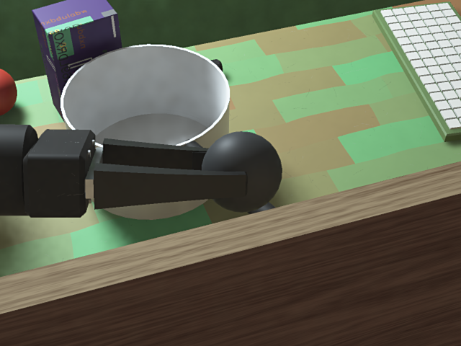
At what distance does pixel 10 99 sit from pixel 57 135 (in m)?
0.526

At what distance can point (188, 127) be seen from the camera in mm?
1016

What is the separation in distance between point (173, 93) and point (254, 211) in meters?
0.327

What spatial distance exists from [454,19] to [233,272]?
3.042 feet

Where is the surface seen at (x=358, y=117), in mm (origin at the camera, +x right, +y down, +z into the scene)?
(176, -76, 1034)

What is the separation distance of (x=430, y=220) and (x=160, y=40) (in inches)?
47.55

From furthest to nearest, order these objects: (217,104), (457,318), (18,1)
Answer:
(18,1), (217,104), (457,318)

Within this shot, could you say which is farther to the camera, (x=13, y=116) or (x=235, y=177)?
(x=13, y=116)

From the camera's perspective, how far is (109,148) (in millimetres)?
545

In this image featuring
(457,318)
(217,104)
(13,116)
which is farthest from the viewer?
(13,116)

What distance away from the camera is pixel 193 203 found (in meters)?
0.910

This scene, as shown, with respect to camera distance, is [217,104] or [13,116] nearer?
[217,104]

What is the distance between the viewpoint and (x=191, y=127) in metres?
1.017

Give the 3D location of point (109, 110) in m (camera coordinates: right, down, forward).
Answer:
(-0.162, -0.083, 1.004)

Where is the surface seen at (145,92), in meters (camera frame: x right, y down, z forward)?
(-0.115, -0.108, 1.011)

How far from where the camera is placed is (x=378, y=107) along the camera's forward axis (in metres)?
1.050

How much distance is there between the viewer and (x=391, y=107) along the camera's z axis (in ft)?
3.440

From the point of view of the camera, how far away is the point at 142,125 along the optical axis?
3.348 feet

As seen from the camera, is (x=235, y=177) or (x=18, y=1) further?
(x=18, y=1)

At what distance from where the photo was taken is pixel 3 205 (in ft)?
1.615

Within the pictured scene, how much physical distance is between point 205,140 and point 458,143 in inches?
14.21

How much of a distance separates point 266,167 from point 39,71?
1077mm

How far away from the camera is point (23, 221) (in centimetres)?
90.5
